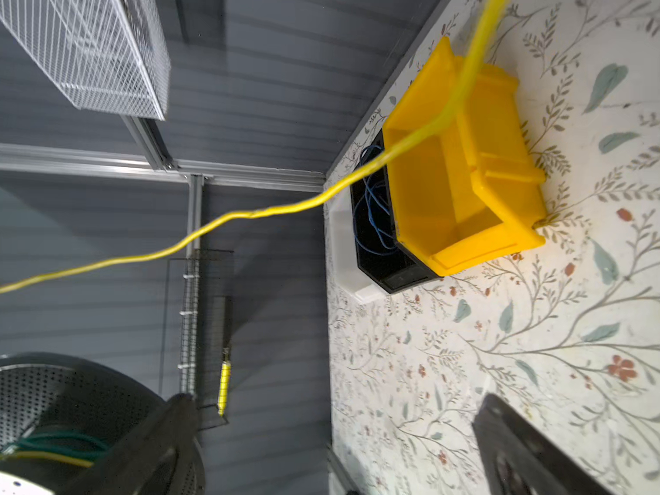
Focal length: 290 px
Q: Find the yellow bin and give the pixel. Write "can't see it" for anything that's not in the picture.
A: 454,170
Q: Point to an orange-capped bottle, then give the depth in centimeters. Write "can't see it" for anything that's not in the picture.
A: can't see it
Q: how far between the surface at 23,260 and the surface at 469,242
(Unit: centimeters) Digits only.
A: 96.8
